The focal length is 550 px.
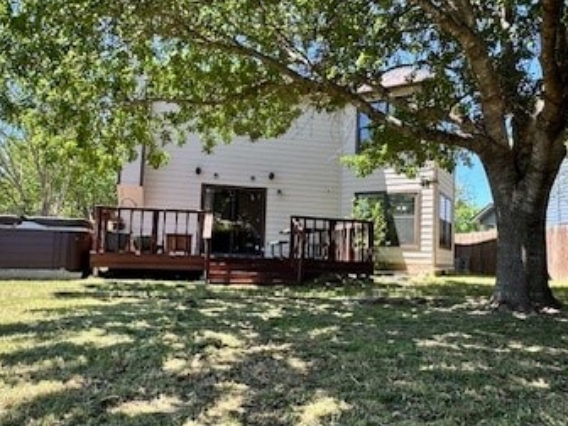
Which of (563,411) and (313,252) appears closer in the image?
(563,411)

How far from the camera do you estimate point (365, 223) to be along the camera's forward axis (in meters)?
11.6

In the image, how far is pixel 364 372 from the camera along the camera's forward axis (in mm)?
3789

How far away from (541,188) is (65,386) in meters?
6.22

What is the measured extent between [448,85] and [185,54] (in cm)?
402

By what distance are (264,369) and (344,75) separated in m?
5.52

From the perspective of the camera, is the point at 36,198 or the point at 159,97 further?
the point at 36,198

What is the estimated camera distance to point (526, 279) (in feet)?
23.5

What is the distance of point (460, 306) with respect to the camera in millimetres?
7414

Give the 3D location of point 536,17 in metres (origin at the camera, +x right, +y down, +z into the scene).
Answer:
(3.32, -2.56, 7.45)

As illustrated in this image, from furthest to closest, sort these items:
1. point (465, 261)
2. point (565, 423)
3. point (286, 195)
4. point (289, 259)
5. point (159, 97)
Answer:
point (465, 261), point (286, 195), point (289, 259), point (159, 97), point (565, 423)

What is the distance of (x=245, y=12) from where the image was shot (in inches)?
324

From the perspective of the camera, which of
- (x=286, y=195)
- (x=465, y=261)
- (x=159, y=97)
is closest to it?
(x=159, y=97)

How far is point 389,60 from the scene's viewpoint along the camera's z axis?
29.7 ft

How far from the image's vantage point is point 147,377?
3580 millimetres

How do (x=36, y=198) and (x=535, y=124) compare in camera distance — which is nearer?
(x=535, y=124)

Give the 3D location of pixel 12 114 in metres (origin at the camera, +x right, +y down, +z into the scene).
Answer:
(-4.00, -1.46, 8.06)

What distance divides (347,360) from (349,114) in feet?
41.0

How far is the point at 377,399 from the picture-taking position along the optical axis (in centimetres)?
320

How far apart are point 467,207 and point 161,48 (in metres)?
39.6

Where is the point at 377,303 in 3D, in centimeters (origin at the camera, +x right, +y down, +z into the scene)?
(129, 125, 762)

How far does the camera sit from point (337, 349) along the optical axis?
4.53 metres

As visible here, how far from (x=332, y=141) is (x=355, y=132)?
0.71 meters
